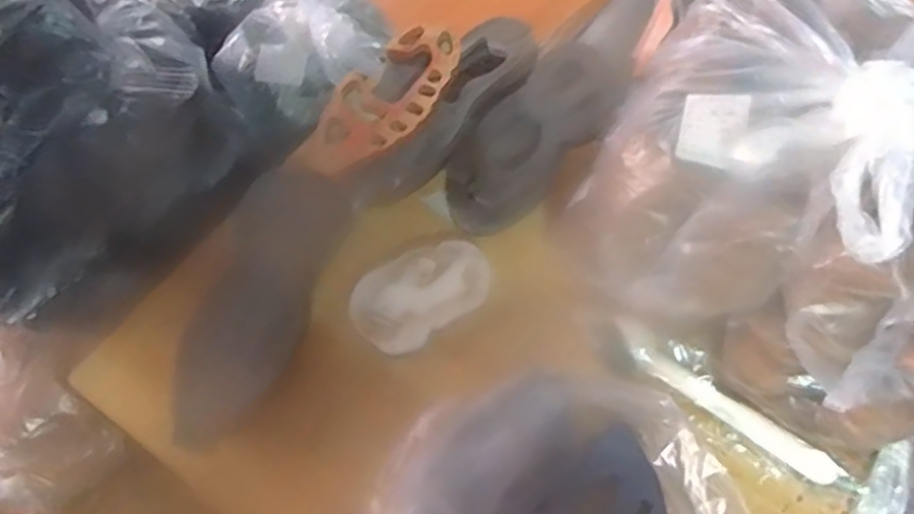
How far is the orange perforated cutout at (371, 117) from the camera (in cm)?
76.2
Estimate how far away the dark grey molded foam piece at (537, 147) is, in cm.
79.3
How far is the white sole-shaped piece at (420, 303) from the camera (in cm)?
75.6
